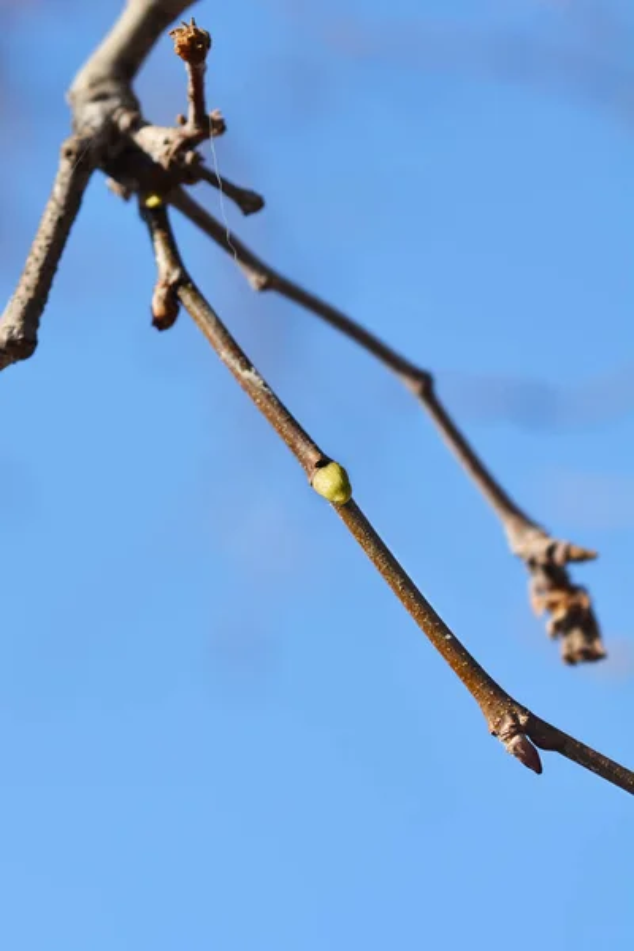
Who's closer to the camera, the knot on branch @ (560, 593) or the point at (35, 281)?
the point at (35, 281)
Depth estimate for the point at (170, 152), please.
roughly 25.1 cm
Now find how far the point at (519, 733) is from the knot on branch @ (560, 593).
roughly 7.4 cm
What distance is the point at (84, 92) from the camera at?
roughly 26.7 cm
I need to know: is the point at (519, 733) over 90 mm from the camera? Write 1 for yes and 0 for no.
1
